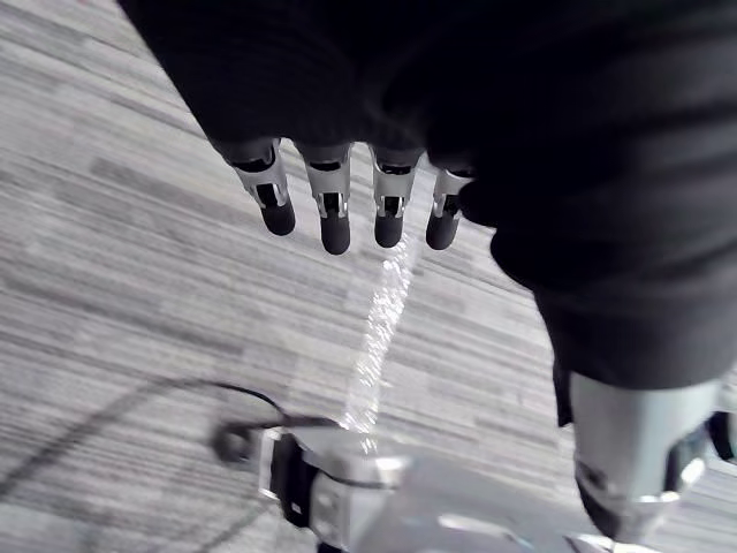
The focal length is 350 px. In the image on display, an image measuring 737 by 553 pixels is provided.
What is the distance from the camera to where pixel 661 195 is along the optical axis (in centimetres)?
5.2

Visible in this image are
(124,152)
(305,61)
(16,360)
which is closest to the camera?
(305,61)

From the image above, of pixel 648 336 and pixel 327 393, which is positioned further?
pixel 327 393

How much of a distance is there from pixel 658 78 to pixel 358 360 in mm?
662

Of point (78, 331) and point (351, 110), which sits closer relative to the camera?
point (351, 110)

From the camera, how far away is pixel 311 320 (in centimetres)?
66.3

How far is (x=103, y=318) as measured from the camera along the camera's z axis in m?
0.56

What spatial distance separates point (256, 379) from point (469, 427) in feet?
1.44

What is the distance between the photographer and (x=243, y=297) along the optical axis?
0.63 metres

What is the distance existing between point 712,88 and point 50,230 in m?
0.78

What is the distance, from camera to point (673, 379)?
0.09m

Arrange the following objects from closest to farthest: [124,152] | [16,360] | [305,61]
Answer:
1. [305,61]
2. [16,360]
3. [124,152]

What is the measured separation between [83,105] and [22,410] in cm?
52.3

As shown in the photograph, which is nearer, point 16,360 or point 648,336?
point 648,336

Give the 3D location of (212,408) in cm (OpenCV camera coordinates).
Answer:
(-27.9, 20.3, 58.7)

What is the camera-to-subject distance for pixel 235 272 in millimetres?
637

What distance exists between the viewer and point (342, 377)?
66.3 cm

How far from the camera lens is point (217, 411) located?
1.930ft

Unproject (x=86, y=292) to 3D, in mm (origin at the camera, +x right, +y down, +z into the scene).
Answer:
(-472, 8, 566)

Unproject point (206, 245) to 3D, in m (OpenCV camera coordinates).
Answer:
(-0.310, -0.075, 0.631)

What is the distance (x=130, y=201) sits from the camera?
2.007 ft

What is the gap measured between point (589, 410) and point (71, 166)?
807 millimetres

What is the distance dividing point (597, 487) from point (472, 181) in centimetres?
12.1
